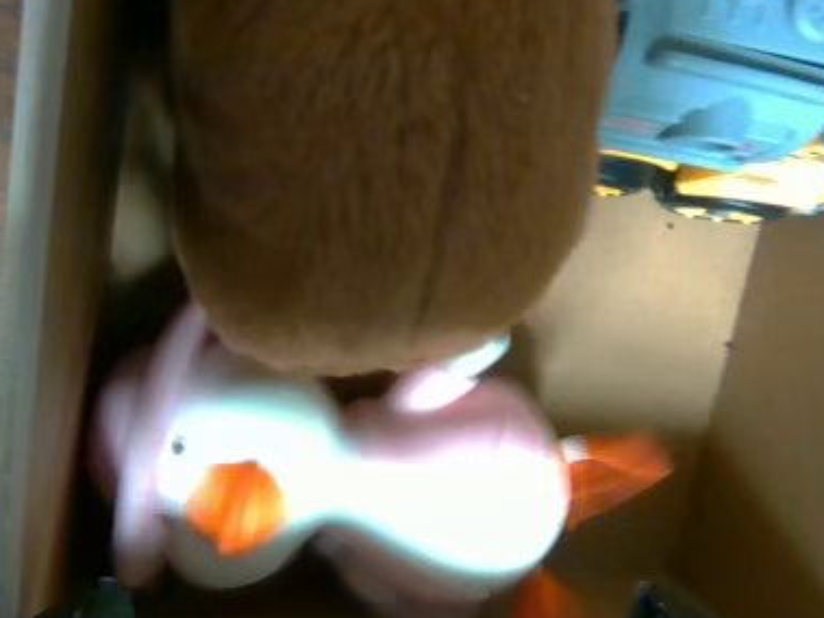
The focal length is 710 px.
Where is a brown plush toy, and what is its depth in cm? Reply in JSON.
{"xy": [388, 96], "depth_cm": 9.4}
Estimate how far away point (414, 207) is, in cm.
10.0
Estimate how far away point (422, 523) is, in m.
0.15
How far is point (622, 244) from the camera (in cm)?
20.1
